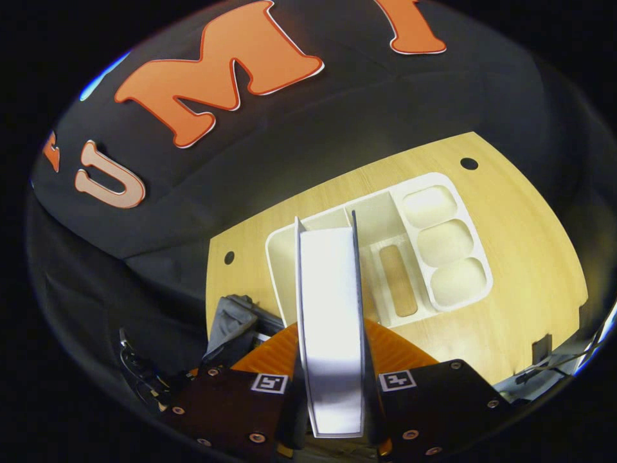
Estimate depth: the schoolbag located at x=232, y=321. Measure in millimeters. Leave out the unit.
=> 519
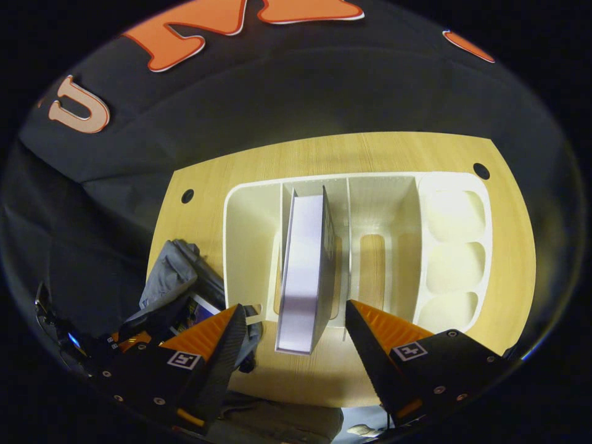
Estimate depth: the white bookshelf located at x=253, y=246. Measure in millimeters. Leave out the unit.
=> 337
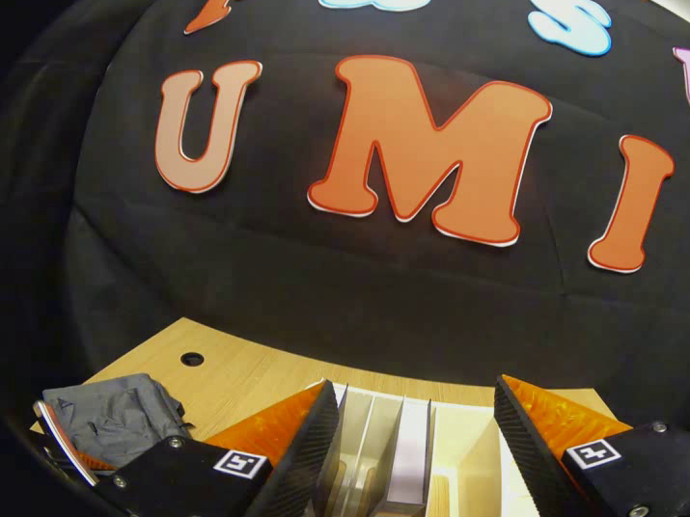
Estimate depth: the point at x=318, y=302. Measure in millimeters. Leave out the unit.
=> 618
